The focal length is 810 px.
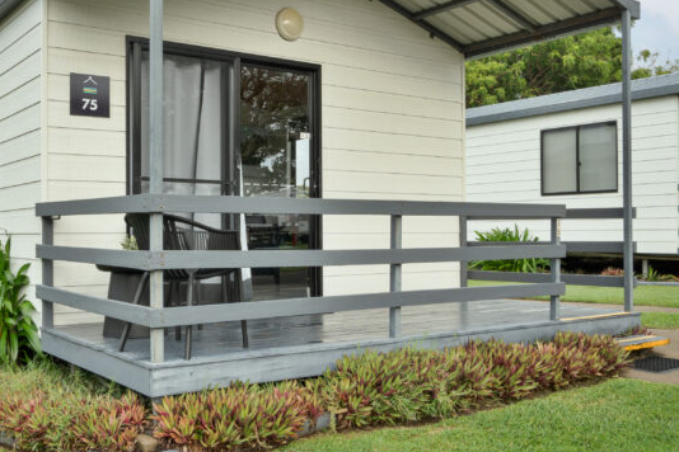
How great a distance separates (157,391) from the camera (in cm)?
413

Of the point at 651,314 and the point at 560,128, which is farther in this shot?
the point at 560,128

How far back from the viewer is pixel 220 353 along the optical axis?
461cm

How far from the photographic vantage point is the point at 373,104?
24.3 feet

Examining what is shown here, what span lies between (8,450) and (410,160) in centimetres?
462

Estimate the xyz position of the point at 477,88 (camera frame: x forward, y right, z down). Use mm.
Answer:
(27643, 4670, -4734)

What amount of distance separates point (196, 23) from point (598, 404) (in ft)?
12.8

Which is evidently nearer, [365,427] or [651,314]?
[365,427]

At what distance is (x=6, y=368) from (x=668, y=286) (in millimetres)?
10076

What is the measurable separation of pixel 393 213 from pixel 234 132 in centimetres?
181

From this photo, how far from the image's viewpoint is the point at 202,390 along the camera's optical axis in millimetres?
4286

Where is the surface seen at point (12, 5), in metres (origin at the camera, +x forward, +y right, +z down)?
(5.91, -2.53, -1.70)

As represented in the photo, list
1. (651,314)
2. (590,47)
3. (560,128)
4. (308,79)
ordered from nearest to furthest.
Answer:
(308,79), (651,314), (560,128), (590,47)

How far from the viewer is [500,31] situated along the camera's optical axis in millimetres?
7762

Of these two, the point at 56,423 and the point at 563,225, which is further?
the point at 563,225

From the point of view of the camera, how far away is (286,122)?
6845 mm

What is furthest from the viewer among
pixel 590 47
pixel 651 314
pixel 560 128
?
pixel 590 47

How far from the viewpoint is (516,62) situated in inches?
1109

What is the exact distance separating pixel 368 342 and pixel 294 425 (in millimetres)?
1005

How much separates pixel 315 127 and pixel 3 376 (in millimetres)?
3284

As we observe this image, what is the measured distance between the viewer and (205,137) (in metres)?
6.26

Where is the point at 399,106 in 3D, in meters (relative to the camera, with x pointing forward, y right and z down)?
(7.63, 0.56, -1.14)

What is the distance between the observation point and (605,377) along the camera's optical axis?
19.4 feet
